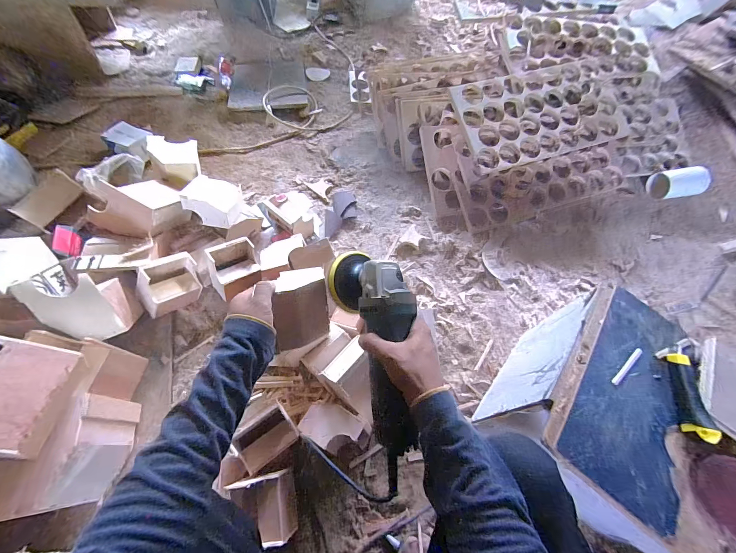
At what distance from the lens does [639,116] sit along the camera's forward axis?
1.061 meters

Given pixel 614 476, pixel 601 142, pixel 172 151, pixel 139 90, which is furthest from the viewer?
pixel 139 90

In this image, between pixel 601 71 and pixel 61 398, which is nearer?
pixel 61 398

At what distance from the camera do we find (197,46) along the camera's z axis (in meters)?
1.266

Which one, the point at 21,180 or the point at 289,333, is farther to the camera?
the point at 21,180

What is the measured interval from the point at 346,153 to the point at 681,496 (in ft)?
3.419

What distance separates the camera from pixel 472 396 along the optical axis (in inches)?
27.78

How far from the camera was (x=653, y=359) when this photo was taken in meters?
0.505

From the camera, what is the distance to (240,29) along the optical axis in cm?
133.8

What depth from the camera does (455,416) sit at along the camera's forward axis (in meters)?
0.352

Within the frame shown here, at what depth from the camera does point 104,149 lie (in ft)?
3.171

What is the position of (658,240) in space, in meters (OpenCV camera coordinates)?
(0.877, -0.108, 0.971)

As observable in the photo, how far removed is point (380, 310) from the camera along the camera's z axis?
1.340 ft

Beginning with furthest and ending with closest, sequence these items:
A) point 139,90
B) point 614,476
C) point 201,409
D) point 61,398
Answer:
1. point 139,90
2. point 61,398
3. point 614,476
4. point 201,409

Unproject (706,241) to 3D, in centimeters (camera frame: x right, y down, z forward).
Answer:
(100.3, -10.3, 95.4)

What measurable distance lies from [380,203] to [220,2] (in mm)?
1181

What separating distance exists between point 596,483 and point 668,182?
1.064 meters

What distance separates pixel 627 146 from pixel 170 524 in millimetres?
1403

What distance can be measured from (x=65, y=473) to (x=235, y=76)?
1.254 meters

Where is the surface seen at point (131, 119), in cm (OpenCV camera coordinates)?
(-76.2, -50.5, 103.8)

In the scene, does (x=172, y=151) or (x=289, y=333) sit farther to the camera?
(x=172, y=151)

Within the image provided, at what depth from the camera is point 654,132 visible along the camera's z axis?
1.051 m

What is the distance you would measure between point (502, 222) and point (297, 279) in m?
0.689
